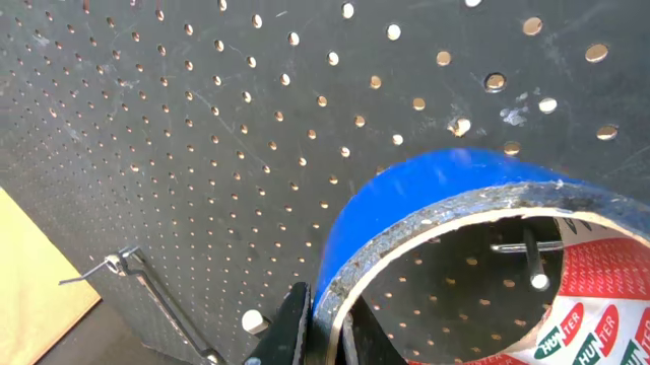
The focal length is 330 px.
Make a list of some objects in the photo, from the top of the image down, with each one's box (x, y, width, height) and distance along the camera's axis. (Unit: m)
- black pegboard: [0, 0, 650, 363], 0.202 m
- metal pegboard hook: [59, 245, 83, 41], 0.347 m

